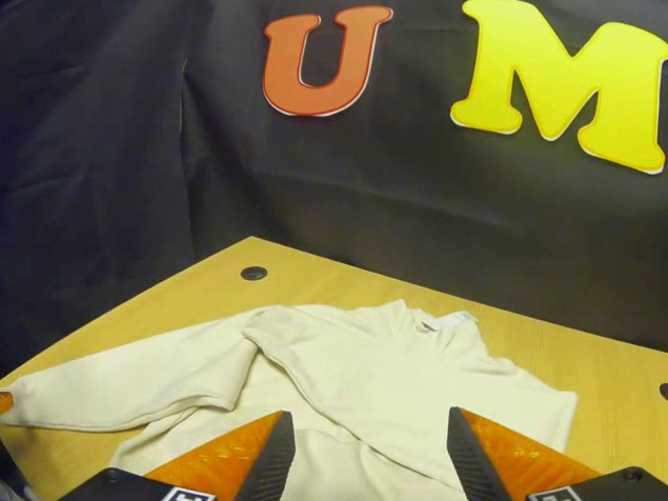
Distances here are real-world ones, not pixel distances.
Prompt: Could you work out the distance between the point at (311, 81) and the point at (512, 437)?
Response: 724 mm

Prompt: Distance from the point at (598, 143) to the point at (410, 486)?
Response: 587 mm

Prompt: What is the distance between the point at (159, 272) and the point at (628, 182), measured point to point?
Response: 1154 mm

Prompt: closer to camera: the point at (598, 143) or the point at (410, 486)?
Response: The point at (410, 486)

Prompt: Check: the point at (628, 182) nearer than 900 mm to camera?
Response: Yes

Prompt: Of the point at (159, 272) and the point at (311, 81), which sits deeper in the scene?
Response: The point at (159, 272)

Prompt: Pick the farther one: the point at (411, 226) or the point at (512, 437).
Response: The point at (411, 226)

